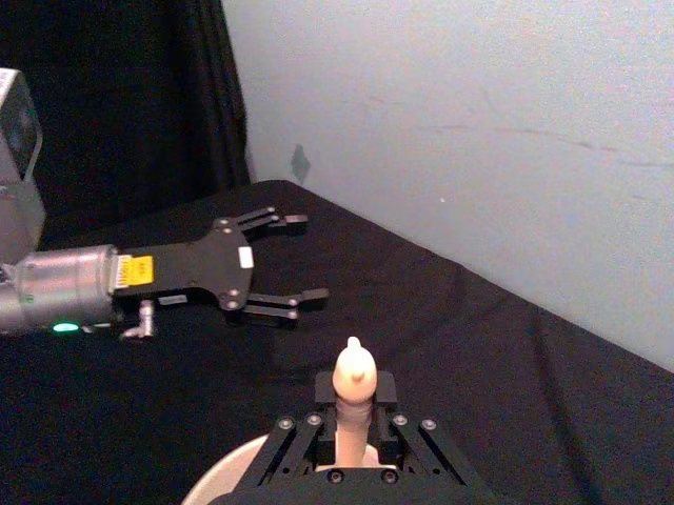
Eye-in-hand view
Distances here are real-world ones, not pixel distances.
Between pixel [157, 383] and pixel [92, 155], the distance is 0.601 metres.
Between pixel [581, 61] and pixel [106, 66], the distance is 0.774 metres.
Between pixel [296, 91] and pixel [381, 37], the distance is 0.225 metres.
Checking pixel [92, 155] against pixel [581, 61], the one with less depth is pixel [581, 61].
